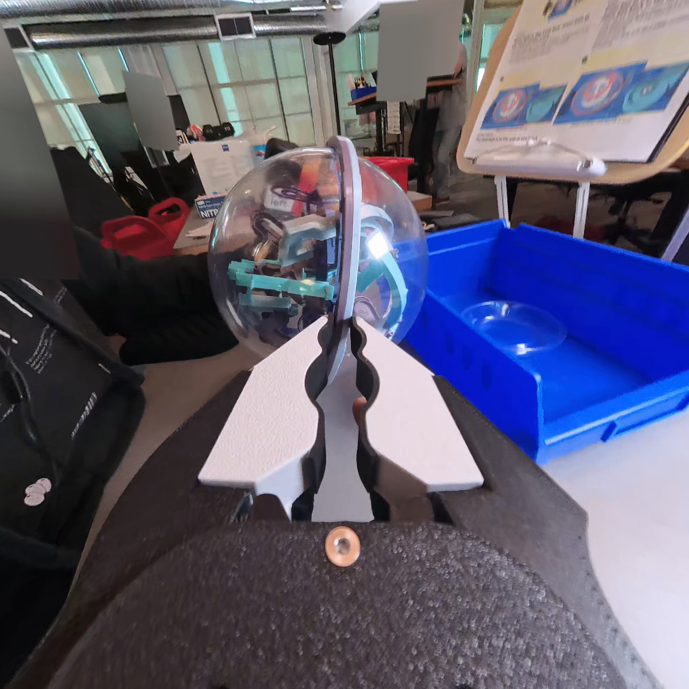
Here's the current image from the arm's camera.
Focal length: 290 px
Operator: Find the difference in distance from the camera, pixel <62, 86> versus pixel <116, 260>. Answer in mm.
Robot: about 4493 millimetres
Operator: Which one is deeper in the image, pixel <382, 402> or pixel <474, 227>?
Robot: pixel <474, 227>
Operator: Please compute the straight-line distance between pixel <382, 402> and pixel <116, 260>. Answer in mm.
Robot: about 483 millimetres
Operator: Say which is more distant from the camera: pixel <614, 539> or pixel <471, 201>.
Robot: pixel <471, 201>
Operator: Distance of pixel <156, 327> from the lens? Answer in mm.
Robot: about 450 millimetres
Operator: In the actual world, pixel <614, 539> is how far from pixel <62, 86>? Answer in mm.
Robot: about 8179 millimetres
